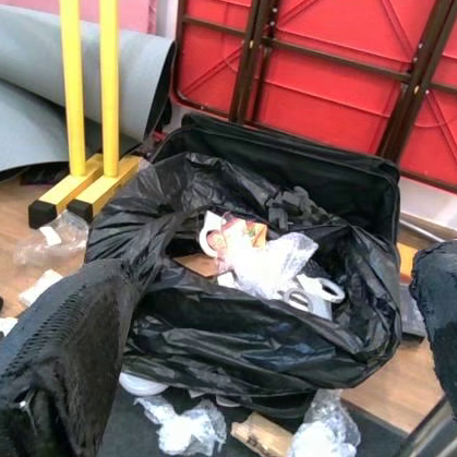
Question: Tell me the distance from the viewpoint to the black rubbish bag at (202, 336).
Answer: 0.700m.

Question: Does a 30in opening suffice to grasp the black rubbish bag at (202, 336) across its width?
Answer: Yes.

